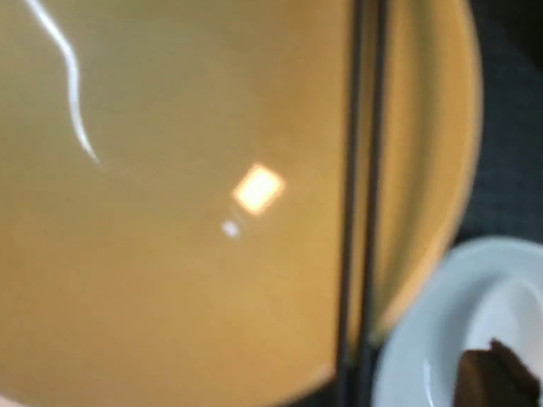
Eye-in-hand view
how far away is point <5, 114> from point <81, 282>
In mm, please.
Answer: My estimate is 79 mm.
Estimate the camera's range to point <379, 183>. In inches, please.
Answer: Depth: 10.0 in.
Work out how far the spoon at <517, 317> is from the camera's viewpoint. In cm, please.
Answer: That's 29.8 cm.
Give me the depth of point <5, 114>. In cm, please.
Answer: Roughly 27.8 cm.
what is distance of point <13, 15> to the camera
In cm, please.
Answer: Estimated at 27.0 cm.
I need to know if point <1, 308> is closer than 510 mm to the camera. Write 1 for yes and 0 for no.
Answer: 1
